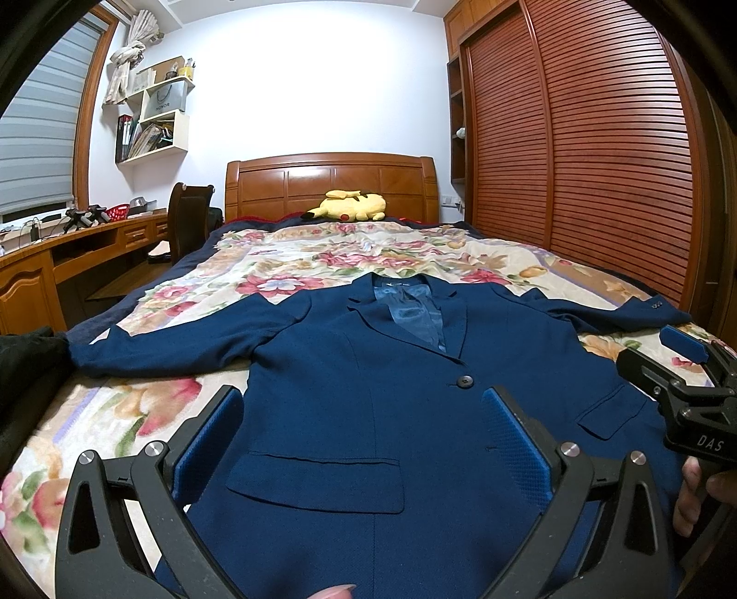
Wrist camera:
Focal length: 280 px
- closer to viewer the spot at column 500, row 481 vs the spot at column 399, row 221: The spot at column 500, row 481
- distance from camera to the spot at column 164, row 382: 27.0 cm
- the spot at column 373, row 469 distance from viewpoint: 18.0 cm
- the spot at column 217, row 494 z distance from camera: 14.7 cm
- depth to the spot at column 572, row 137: 68.4 cm
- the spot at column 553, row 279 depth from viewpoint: 60.5 cm
